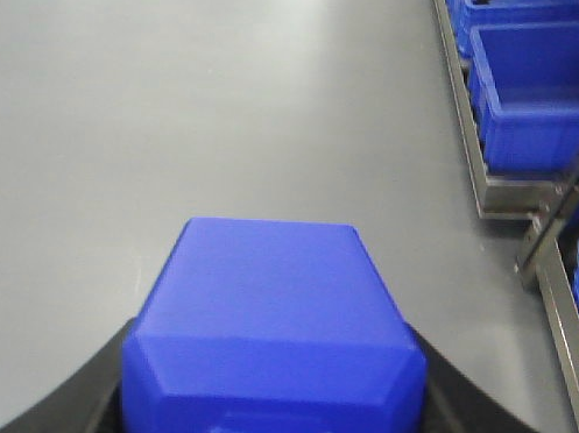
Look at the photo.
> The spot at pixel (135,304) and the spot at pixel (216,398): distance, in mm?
about 1214 mm
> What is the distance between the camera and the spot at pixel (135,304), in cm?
about 123.7 cm
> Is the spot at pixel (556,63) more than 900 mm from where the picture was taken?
yes
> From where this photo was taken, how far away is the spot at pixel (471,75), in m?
about 1.436 m
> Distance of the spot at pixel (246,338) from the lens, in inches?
about 3.4 in
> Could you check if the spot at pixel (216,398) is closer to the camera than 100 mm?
yes
